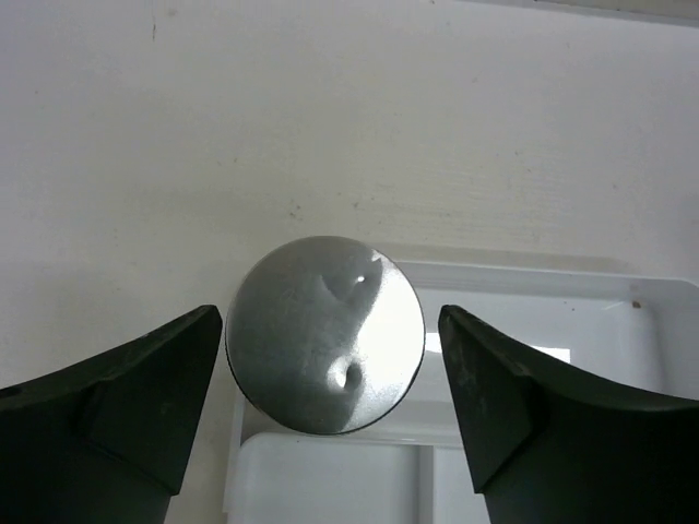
(1) Compute the depth of the silver-lidded cylinder @ (326, 333) in camera coordinates. A rough figure will do.
Solution: approximately 12 cm
(2) what is distance of the point at (312, 292) to the camera
A rough figure will do.
Solution: approximately 12 cm
(3) Is the camera more than 9.9 cm away from the point at (421, 491)? Yes or no?
Solution: yes
